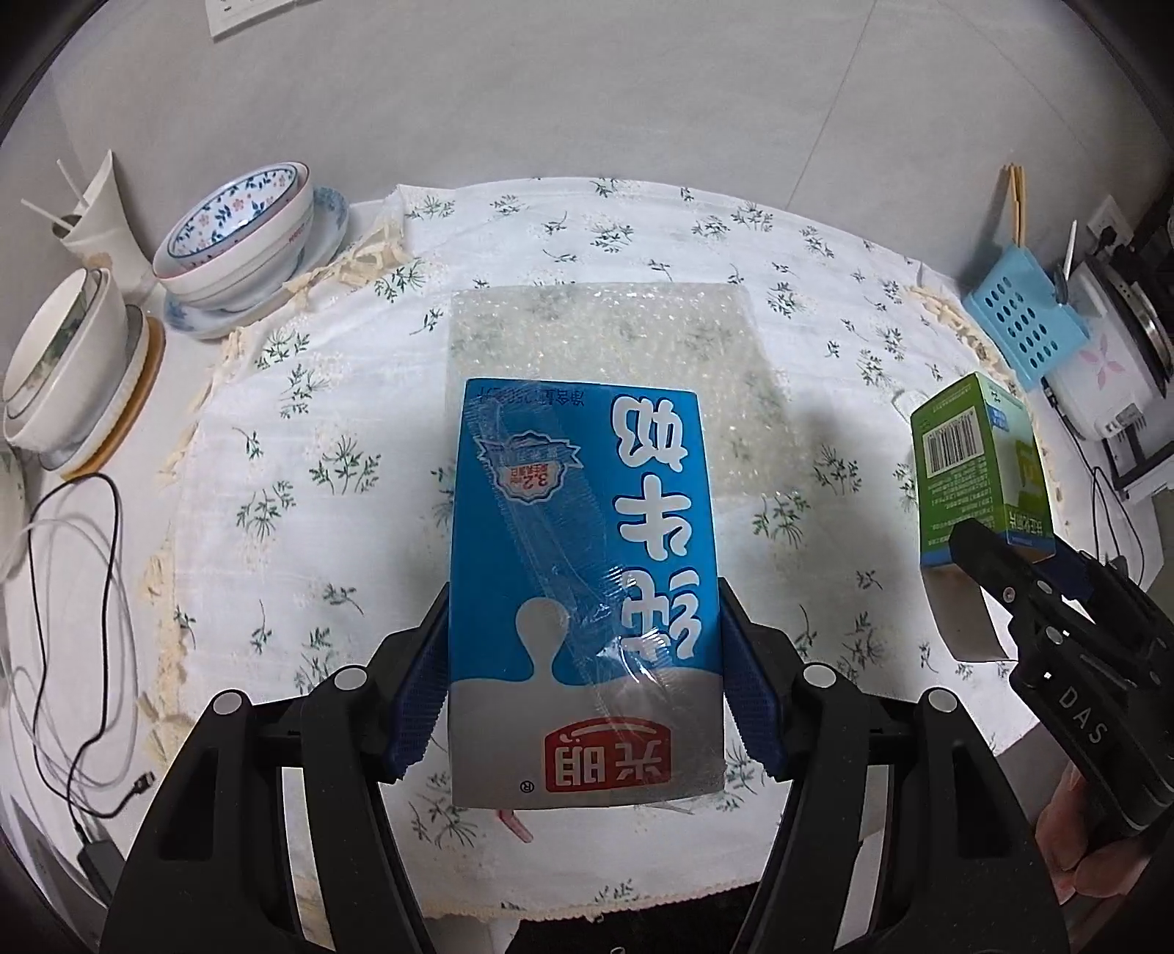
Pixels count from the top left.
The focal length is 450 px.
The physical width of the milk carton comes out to 6.2 centimetres.
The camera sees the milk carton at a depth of 10.3 centimetres.
